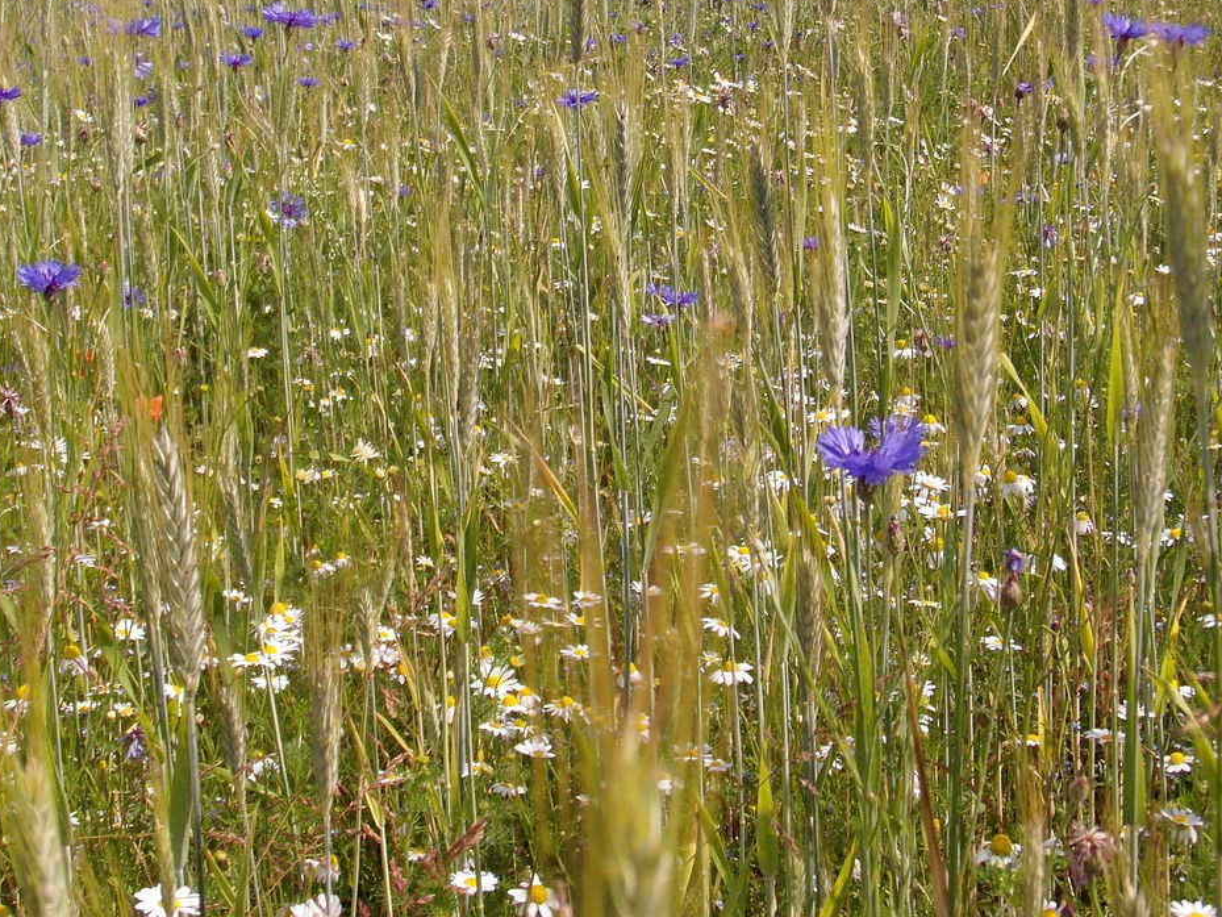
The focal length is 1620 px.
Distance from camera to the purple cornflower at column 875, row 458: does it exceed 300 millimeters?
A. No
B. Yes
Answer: B
